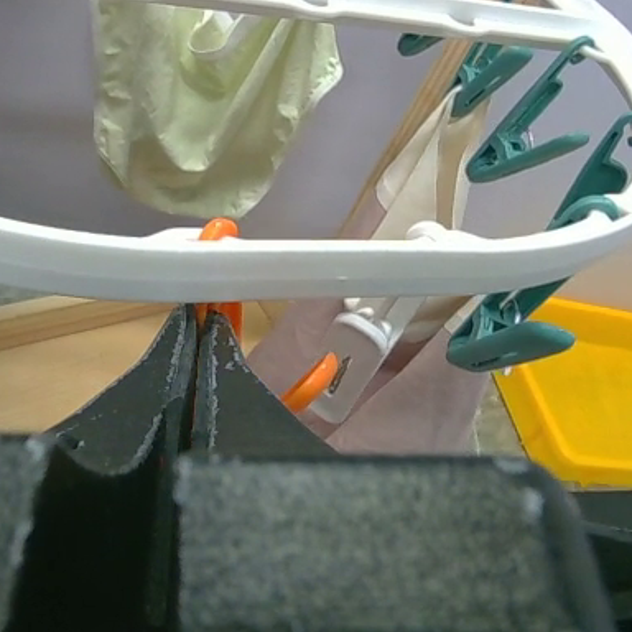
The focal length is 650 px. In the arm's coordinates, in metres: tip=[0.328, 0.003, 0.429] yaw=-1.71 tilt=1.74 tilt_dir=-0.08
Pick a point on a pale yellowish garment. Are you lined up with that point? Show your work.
Pale yellowish garment: pixel (216, 94)
Where the gripper would land if it went straight down: (204, 324)
Offset right in the image ≈ 0.027 m
Offset up in the image ≈ 0.368 m
Image right, in the arm's axes = (cos(yaw), sin(yaw)) = (cos(-1.71), sin(-1.71)) = (-0.139, -0.990)
Image up, in the arm's axes = (-sin(yaw), cos(yaw)) = (0.990, -0.139)
Move = offset right × image right + offset up × image up = 0.027 × (-0.139, -0.990) + 0.368 × (0.990, -0.139) = (0.361, -0.078) m
New position = tip + move = (0.328, 0.003) + (0.361, -0.078) = (0.689, -0.075) m
Length of the move = √(0.361² + (-0.078)²) = 0.369 m
Lined up (within 0.02 m)? 0.369 ≥ 0.02, so no
